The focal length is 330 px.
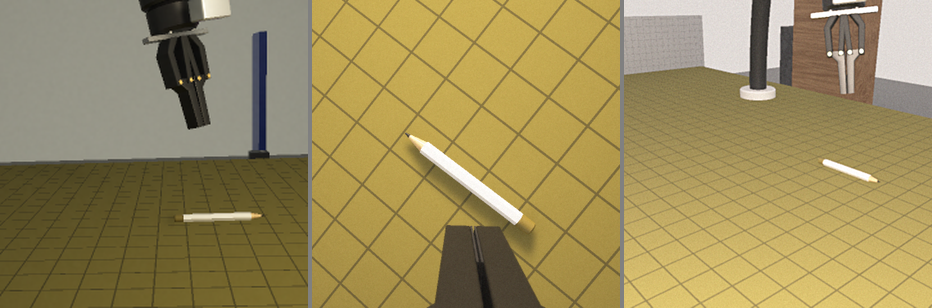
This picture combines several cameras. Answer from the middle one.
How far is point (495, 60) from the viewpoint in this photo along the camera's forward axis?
0.229m

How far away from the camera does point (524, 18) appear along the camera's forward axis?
0.229m

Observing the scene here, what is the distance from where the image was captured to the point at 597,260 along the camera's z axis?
21.7 cm

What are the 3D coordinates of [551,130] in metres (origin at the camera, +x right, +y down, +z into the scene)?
(0.057, -0.016, 0.224)

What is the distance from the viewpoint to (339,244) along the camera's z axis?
0.229 meters

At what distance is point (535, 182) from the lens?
0.730ft

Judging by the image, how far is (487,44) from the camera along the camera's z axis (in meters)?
0.230

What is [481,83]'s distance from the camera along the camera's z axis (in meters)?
0.228

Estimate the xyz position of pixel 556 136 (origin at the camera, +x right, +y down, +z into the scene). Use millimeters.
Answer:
(60, -12, 223)

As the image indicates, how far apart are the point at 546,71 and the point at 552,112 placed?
0.093ft

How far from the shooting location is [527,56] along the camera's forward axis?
0.227m

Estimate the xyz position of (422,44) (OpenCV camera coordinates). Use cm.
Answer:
(-3.1, -7.8, 23.3)

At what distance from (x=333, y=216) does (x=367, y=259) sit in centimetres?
3.9

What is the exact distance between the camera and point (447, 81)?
230mm

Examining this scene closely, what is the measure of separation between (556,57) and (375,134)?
0.446 ft
